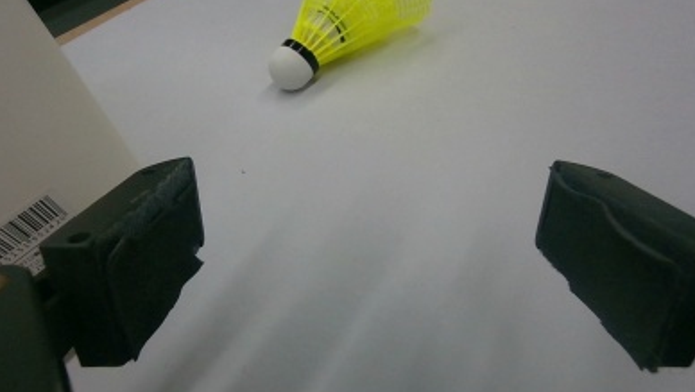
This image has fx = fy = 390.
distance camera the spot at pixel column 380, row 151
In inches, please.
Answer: 7.5 inches
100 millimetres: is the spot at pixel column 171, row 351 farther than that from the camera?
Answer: yes
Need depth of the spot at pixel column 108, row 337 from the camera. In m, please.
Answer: 0.065 metres
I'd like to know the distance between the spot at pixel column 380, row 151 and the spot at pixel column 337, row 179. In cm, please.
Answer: 2.7 centimetres
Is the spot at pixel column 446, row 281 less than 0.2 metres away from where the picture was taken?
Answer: yes
